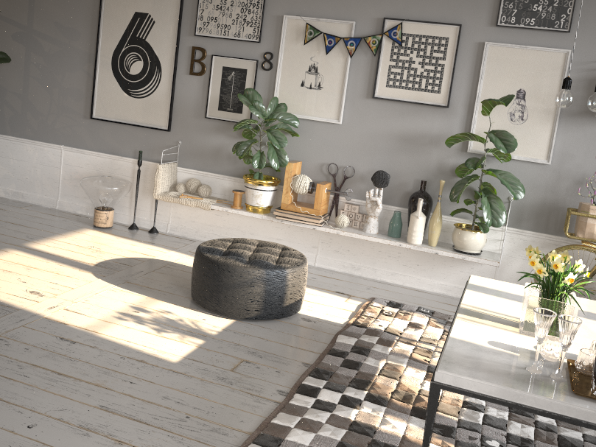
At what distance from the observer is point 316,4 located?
4.98 m

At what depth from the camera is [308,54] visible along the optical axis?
504 centimetres

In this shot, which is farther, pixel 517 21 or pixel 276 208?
pixel 276 208

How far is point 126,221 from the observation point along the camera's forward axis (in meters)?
5.84

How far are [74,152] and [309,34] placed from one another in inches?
97.4

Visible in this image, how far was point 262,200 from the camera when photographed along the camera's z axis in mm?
5075

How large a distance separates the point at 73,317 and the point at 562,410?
8.44 ft

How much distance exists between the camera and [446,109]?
4.78m

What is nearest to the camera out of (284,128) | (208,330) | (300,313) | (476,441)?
(476,441)

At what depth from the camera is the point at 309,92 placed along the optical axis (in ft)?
16.7

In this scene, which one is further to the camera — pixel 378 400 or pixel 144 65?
pixel 144 65

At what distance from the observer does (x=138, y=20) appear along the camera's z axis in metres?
5.48

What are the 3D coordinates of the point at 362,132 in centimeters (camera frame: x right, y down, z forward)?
(50, -70, 502)

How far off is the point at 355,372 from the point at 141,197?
10.1 feet

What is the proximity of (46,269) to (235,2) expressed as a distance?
253 cm

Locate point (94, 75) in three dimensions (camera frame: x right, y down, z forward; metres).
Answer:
(-1.81, -1.31, 5.70)

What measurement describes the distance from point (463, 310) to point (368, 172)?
220cm

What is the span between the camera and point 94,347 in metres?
3.32

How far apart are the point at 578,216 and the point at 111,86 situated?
3.93 metres

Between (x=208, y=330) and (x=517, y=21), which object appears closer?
(x=208, y=330)

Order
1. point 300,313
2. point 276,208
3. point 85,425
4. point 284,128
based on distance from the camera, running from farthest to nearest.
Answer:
point 276,208 → point 284,128 → point 300,313 → point 85,425

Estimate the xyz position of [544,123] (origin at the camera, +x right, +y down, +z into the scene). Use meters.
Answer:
(1.73, -0.71, 4.56)

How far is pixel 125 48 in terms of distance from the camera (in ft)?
18.3
